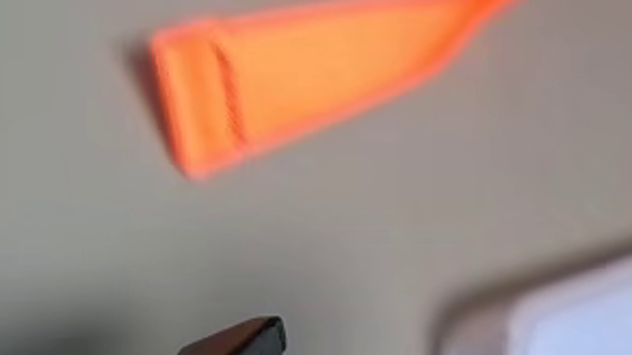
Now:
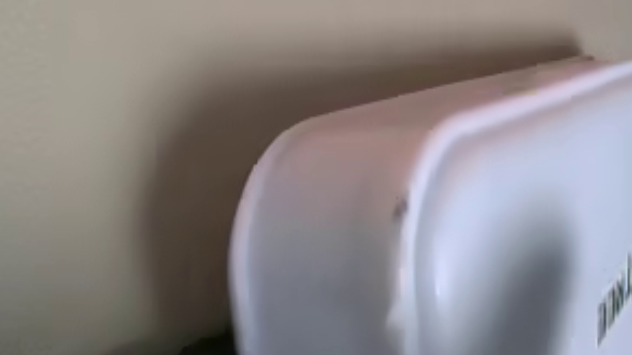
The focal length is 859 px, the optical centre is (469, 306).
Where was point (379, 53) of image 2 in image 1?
[490, 279]
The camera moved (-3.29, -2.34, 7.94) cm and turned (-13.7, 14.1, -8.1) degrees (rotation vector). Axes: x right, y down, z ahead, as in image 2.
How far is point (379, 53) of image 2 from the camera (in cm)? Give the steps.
In image 1: (490, 279)
Lens distortion: small
With the camera's turn undone = (490, 279) rotated by (13.7, -14.1, 8.1) degrees = (291, 52)
Parallax in x = 291 - 379 = -88 px
Pixels from centre = 291 - 469 = -178 px
Depth = (focal length * move right - pixels from centre * move ahead) / parallax = (859 * (-3.29) - (-178) * 7.94) / (-88) = (-2826.11 - (-1413.32)) / (-88) = -1412.79 / (-88) = 16.1 cm
